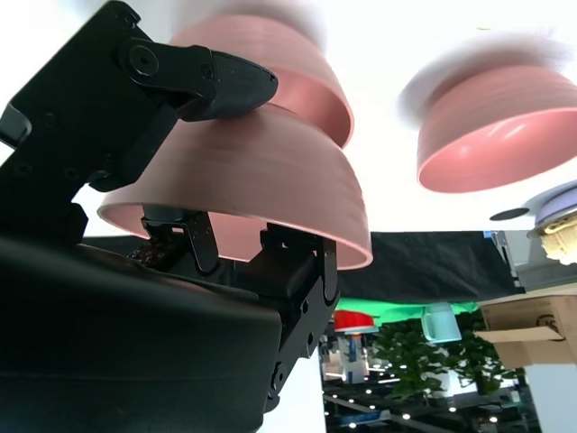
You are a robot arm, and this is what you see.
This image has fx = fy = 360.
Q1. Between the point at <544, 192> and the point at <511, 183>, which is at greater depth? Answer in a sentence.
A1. I think the point at <544, 192>.

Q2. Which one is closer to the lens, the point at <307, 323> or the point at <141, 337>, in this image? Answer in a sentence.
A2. The closer one is the point at <141, 337>.

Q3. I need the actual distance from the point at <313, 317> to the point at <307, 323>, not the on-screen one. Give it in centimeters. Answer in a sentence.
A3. The distance is about 0.5 cm.

